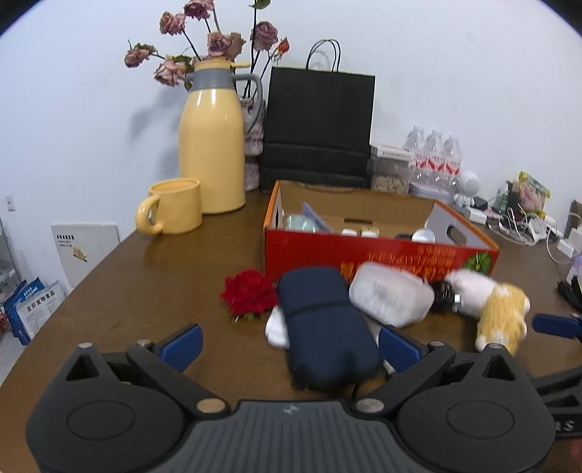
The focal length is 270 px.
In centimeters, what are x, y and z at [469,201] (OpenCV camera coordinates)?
(56.1, -19.4, 70.5)

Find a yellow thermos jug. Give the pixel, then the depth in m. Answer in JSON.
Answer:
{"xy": [213, 146], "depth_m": 0.456}

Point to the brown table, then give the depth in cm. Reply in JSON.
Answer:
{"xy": [146, 284], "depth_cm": 30.8}

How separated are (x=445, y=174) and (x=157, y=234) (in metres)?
0.75

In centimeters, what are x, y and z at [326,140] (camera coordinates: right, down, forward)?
(8.1, -29.3, 59.8)

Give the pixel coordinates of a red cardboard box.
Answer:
(379, 257)

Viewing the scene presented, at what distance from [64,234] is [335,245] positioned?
116.8 cm

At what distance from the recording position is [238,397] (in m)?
0.19

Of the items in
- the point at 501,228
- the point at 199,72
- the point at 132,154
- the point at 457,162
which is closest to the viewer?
the point at 199,72

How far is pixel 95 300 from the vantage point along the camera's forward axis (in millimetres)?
268

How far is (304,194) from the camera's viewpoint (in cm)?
49.6

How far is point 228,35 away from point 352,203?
1.463 ft

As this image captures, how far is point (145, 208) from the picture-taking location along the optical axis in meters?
0.37

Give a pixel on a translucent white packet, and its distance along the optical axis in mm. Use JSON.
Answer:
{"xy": [391, 297], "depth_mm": 223}

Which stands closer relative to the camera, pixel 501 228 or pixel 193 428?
pixel 193 428

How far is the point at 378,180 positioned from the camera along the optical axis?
63.2 cm

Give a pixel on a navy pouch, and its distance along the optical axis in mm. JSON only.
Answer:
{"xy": [324, 328], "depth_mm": 219}

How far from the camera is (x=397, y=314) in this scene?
21.7 centimetres

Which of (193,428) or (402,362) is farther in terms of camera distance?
(402,362)

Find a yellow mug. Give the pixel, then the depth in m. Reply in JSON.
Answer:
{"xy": [173, 211], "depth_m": 0.413}

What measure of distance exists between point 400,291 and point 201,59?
0.64 metres

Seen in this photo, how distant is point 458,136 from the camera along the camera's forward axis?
0.65 meters

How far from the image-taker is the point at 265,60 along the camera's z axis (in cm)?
58.3
